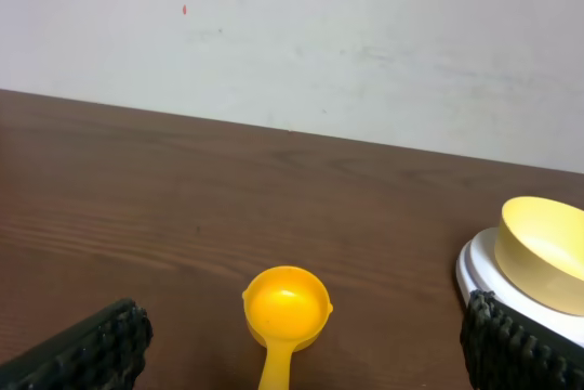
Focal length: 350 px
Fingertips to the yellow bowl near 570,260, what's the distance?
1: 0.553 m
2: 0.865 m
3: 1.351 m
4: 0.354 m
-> 4: 0.354 m
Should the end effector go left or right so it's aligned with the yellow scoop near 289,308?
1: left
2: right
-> 1: left
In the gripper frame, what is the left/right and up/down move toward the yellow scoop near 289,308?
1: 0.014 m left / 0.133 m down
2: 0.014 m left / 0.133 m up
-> 1: 0.014 m left / 0.133 m down
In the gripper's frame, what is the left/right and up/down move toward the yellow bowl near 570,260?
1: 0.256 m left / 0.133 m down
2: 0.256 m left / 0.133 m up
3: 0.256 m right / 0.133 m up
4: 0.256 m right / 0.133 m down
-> 4: 0.256 m right / 0.133 m down
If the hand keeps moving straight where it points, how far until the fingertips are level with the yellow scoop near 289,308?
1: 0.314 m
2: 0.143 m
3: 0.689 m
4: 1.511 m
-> 2: 0.143 m
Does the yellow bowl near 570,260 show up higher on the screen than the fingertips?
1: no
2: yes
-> 2: yes
